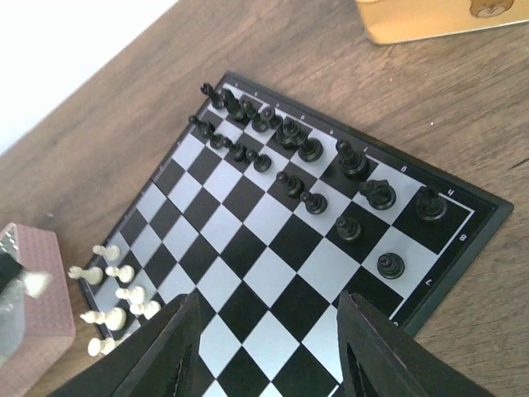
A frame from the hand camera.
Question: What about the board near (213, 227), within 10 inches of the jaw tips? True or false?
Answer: True.

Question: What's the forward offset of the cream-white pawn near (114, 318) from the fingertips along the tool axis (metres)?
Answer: 0.140 metres.

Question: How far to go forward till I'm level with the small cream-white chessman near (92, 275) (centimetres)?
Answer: 18.7 centimetres.

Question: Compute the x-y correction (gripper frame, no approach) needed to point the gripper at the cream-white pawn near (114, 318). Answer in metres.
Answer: Left: 0.136 metres, down: 0.147 metres.

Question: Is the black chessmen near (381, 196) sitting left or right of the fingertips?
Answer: Right.

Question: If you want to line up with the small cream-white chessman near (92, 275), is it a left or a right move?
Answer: Left.

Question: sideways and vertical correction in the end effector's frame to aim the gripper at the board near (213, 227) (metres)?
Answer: Left: 0.046 metres, down: 0.068 metres.

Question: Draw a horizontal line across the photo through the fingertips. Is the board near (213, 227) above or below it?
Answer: Above.

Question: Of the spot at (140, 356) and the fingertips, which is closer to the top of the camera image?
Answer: The fingertips.

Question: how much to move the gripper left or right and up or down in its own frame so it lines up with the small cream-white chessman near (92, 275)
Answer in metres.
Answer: Left: 0.176 metres, down: 0.136 metres.

